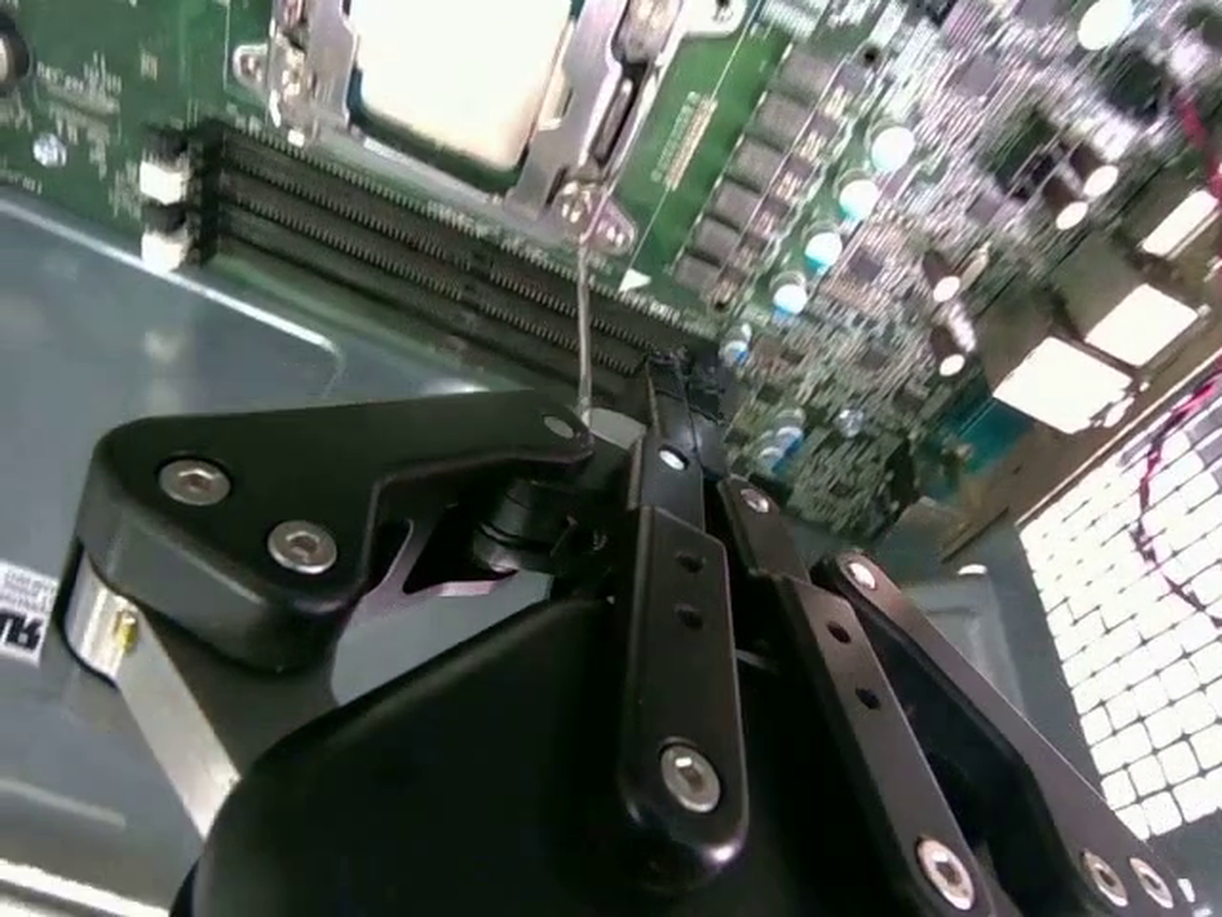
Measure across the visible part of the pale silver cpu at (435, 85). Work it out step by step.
True size ≈ 4.2 cm
Edge pixels: (361, 85), (545, 85)
Apparent size = 545 - 361 = 184 px
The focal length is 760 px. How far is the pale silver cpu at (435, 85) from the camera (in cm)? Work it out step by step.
Distance from the camera = focal length * true size / apparent size = 760 * 4.2 / 184 = 17.3 cm
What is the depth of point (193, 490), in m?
0.070
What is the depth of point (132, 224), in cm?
21.1
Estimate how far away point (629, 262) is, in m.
0.194
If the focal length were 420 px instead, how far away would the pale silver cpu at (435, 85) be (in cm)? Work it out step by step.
Distance from the camera = focal length * true size / apparent size = 420 * 4.2 / 184 = 9.6 cm
